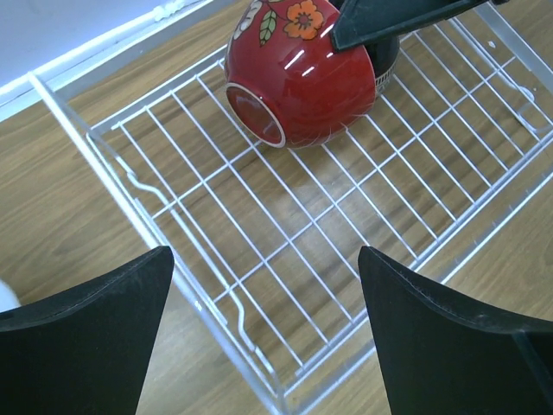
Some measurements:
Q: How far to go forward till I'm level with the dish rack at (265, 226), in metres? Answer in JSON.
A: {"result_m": 0.120}
